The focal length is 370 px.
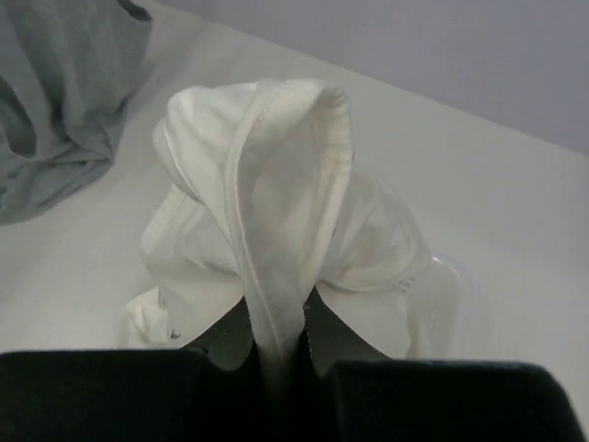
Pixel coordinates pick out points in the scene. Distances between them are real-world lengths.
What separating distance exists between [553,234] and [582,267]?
57 millimetres

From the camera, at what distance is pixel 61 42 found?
16.47 inches

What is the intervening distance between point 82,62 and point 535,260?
0.66 metres

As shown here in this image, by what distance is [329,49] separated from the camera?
664mm

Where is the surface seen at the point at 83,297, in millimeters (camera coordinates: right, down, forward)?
(-261, 94, 453)

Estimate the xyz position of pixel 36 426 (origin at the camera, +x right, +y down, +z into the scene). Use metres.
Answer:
(-0.021, 0.017, 0.030)

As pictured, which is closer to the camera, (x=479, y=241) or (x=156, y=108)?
(x=479, y=241)

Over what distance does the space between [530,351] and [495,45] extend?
42.9cm

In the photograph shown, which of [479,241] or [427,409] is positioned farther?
[479,241]

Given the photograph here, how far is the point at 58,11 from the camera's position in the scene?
15.79 inches

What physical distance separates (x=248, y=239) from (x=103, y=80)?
519 millimetres

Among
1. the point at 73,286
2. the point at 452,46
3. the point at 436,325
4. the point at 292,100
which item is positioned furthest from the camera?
the point at 452,46

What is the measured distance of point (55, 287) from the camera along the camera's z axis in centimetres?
45.5

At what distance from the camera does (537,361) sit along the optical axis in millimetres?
456

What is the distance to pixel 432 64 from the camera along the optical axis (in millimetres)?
607

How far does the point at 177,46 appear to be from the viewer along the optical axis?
2.226 feet

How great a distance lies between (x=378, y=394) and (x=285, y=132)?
83 mm

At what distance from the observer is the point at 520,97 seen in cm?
59.2

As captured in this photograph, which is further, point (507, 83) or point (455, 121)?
point (455, 121)

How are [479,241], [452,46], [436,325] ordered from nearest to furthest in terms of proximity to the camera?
[436,325] < [479,241] < [452,46]

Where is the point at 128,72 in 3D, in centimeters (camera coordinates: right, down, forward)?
(-24.5, -21.9, 54.6)

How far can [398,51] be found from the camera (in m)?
0.61

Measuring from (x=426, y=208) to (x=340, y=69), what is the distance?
1.008ft
